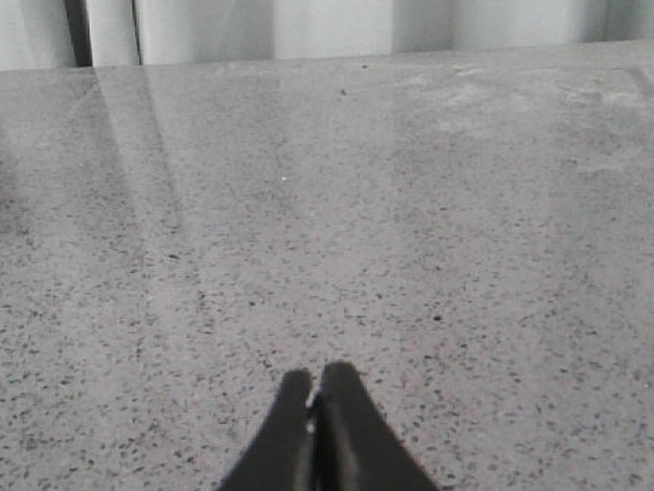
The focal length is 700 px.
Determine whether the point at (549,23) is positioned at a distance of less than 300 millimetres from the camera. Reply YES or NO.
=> NO.
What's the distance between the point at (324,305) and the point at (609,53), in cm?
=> 44.2 centimetres.
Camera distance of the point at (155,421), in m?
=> 0.228 metres.
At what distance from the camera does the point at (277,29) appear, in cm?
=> 63.7 centimetres.
